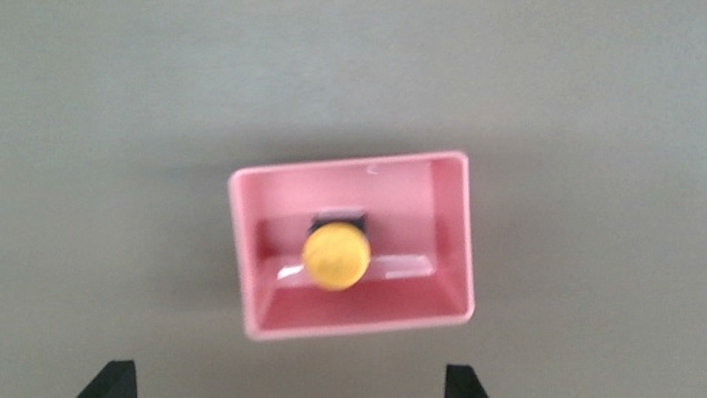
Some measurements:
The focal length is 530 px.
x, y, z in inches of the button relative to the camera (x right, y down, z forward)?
[0.2, 1.6, 12.4]
